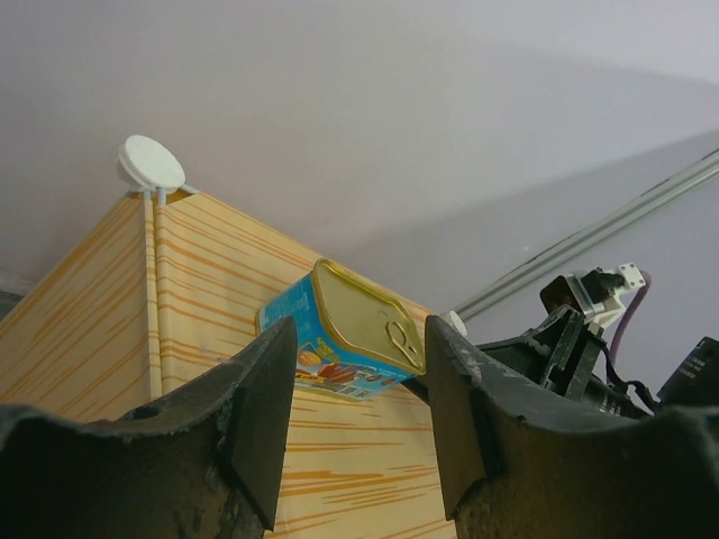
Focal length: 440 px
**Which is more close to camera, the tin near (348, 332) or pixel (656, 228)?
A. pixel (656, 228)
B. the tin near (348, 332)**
B. the tin near (348, 332)

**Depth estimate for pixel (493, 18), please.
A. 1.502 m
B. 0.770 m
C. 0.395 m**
C. 0.395 m

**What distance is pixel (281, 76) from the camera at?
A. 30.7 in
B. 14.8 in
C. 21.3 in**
B. 14.8 in

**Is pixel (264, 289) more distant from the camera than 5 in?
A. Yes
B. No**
A. Yes

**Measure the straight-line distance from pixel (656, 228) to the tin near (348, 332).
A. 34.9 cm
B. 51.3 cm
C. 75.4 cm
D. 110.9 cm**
C. 75.4 cm

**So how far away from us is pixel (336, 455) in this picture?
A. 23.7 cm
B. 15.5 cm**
A. 23.7 cm

